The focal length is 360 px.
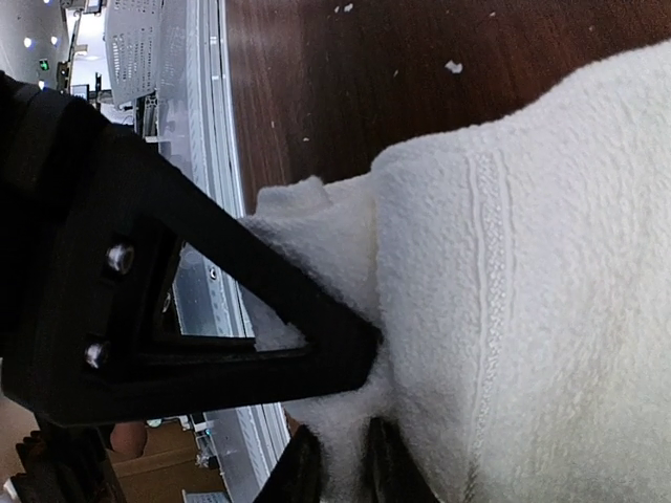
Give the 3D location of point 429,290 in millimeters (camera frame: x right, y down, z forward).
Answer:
(18, 8, 70)

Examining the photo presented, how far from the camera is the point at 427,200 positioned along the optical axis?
67 millimetres

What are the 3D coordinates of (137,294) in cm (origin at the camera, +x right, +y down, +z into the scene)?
(-4.6, 1.0, 7.1)

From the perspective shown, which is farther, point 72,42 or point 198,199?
point 72,42

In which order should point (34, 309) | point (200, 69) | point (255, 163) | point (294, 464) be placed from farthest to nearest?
point (200, 69) > point (255, 163) > point (294, 464) > point (34, 309)

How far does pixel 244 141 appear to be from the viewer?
18.8 centimetres

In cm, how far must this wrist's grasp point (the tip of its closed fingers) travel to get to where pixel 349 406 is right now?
1.9

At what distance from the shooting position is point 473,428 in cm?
6.4

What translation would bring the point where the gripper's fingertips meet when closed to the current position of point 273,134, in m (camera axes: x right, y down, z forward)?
(-0.032, -0.106, 0.062)

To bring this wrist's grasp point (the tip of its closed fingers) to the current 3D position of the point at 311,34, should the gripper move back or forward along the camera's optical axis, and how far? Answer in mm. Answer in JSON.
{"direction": "forward", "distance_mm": 23}

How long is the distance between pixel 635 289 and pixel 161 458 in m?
2.665

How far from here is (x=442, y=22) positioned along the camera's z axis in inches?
2.69

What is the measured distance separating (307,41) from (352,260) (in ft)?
0.298

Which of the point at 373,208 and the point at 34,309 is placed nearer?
the point at 34,309

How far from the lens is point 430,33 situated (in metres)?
0.072

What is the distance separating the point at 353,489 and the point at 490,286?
0.209 ft

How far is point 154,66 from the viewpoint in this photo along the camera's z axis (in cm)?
64.7

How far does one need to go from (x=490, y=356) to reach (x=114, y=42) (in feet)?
2.551

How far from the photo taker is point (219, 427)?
0.457m

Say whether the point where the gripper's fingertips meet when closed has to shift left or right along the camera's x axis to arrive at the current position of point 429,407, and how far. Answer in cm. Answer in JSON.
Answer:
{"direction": "right", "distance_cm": 1.8}

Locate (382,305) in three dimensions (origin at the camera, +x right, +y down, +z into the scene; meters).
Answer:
(0.010, 0.013, 0.083)

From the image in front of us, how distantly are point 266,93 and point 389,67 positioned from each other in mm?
87

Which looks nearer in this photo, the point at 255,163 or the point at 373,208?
the point at 373,208

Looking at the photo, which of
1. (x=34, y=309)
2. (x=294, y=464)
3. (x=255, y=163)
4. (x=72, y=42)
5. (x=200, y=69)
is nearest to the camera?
(x=34, y=309)

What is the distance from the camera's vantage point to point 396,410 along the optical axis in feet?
0.264

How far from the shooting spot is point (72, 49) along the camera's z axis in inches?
108.91

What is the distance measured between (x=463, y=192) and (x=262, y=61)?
140mm
